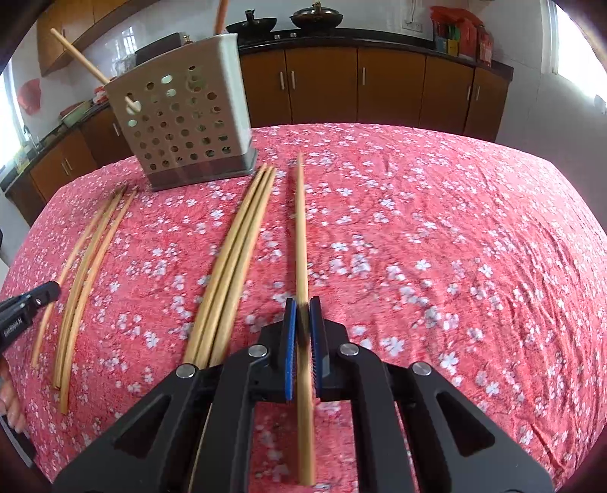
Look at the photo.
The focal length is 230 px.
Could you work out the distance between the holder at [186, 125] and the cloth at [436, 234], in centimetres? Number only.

23.9

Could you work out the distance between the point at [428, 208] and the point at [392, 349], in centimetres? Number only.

12.9

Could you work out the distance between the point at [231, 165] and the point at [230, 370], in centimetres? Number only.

20.3

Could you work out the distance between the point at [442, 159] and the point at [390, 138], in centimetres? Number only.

7.5

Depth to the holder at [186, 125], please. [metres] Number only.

0.178

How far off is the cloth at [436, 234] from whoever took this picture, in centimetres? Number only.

16.3

